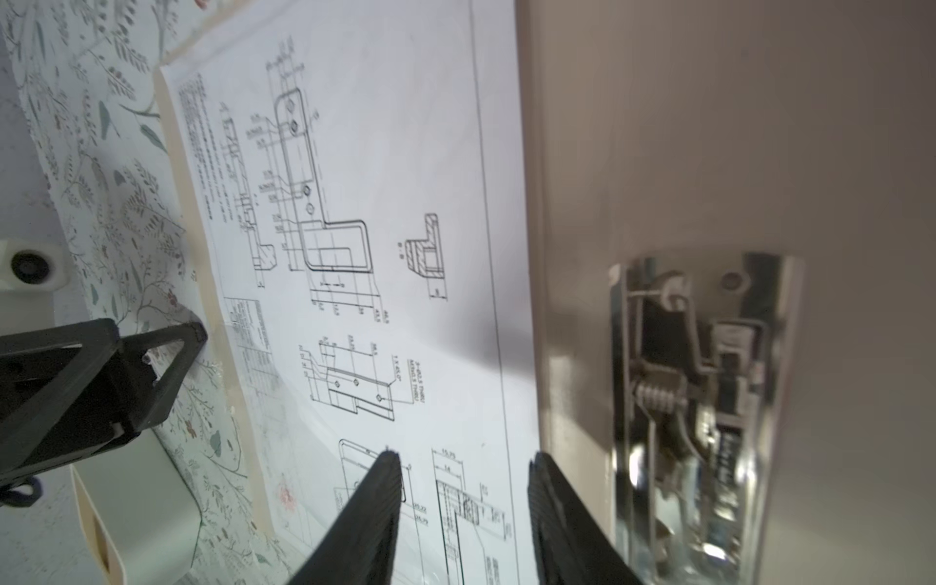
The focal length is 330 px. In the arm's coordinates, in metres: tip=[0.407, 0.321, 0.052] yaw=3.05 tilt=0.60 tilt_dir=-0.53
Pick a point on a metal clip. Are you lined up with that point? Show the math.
Metal clip: pixel (703, 309)
Spot straight below the gripper: (504, 415)
Offset right in the picture ~ 0.054 m
Offset up in the picture ~ 0.045 m
Picture right, in the arm's axes = (cos(yaw), sin(yaw)) = (cos(3.05), sin(3.05)) = (-0.996, 0.091)
Picture up, in the arm's axes = (-sin(yaw), cos(yaw)) = (-0.091, -0.996)
Move = offset right * picture right + offset up * picture up = 0.054 * (-0.996, 0.091) + 0.045 * (-0.091, -0.996) = (-0.058, -0.040) m
Goal = tip + move = (0.407, 0.321) + (-0.058, -0.040) = (0.349, 0.281) m
Distance to move = sqrt((-0.058)**2 + (-0.040)**2) = 0.070 m
Lined up (within 0.02 m)? 0.070 >= 0.02, so no
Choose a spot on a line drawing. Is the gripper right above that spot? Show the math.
Line drawing: pixel (424, 250)
Spot straight below the gripper: (504, 415)
Offset right in the picture ~ -0.031 m
Offset up in the picture ~ 0.054 m
Picture right, in the arm's axes = (cos(yaw), sin(yaw)) = (cos(3.05), sin(3.05)) = (-0.996, 0.091)
Picture up, in the arm's axes = (-sin(yaw), cos(yaw)) = (-0.091, -0.996)
Move = offset right * picture right + offset up * picture up = -0.031 * (-0.996, 0.091) + 0.054 * (-0.091, -0.996) = (0.026, -0.057) m
Goal = tip + move = (0.407, 0.321) + (0.026, -0.057) = (0.433, 0.264) m
Distance to move = sqrt(0.026**2 + (-0.057)**2) = 0.063 m
Lined up (within 0.02 m)? 0.063 >= 0.02, so no
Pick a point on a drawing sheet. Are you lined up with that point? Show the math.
Drawing sheet: pixel (346, 108)
Spot straight below the gripper: (504, 415)
Offset right in the picture ~ -0.065 m
Offset up in the picture ~ 0.104 m
Picture right, in the arm's axes = (cos(yaw), sin(yaw)) = (cos(3.05), sin(3.05)) = (-0.996, 0.091)
Picture up, in the arm's axes = (-sin(yaw), cos(yaw)) = (-0.091, -0.996)
Move = offset right * picture right + offset up * picture up = -0.065 * (-0.996, 0.091) + 0.104 * (-0.091, -0.996) = (0.055, -0.109) m
Goal = tip + move = (0.407, 0.321) + (0.055, -0.109) = (0.462, 0.212) m
Distance to move = sqrt(0.055**2 + (-0.109)**2) = 0.122 m
Lined up (within 0.02 m)? 0.122 >= 0.02, so no
